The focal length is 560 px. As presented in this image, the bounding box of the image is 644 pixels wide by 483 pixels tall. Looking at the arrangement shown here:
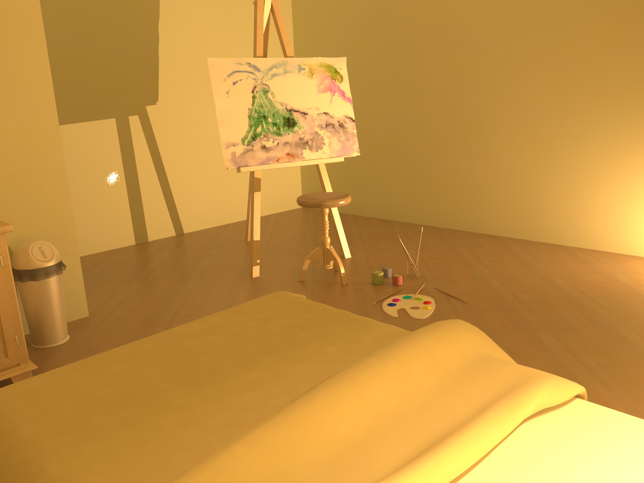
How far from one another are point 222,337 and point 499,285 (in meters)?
2.15

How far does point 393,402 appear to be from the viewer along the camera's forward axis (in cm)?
133

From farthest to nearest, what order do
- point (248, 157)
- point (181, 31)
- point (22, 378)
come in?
1. point (181, 31)
2. point (248, 157)
3. point (22, 378)

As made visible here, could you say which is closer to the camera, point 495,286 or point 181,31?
point 495,286

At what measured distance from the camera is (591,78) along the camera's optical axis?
12.6 ft

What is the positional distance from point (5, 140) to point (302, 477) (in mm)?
2472

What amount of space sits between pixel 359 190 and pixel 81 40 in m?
2.76

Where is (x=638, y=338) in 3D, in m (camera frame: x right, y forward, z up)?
(1.48, 2.61, -0.45)

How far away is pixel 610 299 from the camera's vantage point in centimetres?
310

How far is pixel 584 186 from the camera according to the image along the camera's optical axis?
402cm

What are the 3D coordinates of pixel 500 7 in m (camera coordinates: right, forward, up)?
(1.34, 4.19, 1.75)

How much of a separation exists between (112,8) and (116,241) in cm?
187

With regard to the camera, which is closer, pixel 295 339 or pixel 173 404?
pixel 173 404

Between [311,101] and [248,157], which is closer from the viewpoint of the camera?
[248,157]

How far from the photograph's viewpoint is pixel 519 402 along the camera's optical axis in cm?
126

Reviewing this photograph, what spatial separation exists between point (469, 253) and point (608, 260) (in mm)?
919

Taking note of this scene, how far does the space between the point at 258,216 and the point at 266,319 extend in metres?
1.95

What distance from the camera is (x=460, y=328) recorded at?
165 cm

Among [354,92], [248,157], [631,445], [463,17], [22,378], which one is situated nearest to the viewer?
[631,445]

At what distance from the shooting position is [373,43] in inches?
200

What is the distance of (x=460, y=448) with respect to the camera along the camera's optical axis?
1.09 meters

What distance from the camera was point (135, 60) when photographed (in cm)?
462

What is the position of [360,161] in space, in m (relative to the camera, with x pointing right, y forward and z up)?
(0.38, 5.47, 0.79)
